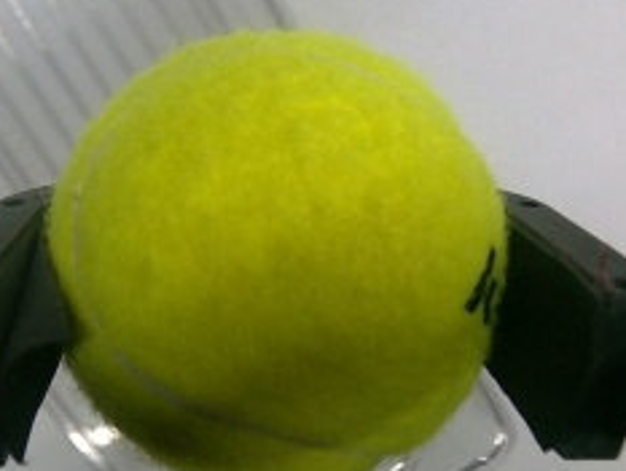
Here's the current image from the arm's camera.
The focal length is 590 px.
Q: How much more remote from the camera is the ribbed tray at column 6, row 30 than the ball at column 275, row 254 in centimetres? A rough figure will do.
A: 12 centimeters
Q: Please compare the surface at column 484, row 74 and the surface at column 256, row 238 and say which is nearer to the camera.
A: The surface at column 256, row 238
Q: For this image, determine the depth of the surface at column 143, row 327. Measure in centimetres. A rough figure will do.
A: 7 centimeters
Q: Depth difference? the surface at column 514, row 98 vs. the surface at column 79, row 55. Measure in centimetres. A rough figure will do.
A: 4 centimeters
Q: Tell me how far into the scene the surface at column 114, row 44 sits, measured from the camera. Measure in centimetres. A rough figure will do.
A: 19 centimeters
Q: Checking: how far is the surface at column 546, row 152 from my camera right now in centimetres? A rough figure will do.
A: 23 centimeters
